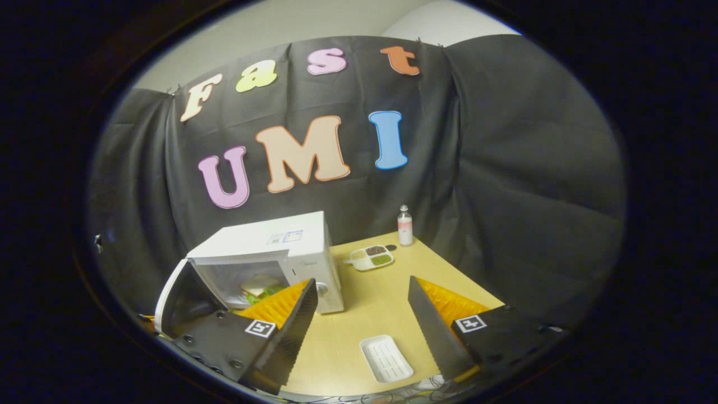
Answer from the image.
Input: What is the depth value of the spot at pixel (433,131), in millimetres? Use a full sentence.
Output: The depth of the spot at pixel (433,131) is 767 millimetres.
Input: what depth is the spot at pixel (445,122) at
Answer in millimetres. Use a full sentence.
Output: Seen from the camera, the spot at pixel (445,122) lies at a depth of 776 millimetres.
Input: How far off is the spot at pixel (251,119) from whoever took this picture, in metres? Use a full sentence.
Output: The spot at pixel (251,119) has a depth from the camera of 0.592 metres.
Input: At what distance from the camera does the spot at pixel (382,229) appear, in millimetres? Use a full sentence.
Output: The spot at pixel (382,229) sits 880 millimetres from the camera.
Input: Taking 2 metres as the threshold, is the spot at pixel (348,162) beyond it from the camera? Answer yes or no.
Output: No
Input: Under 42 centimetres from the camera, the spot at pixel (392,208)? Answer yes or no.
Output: No
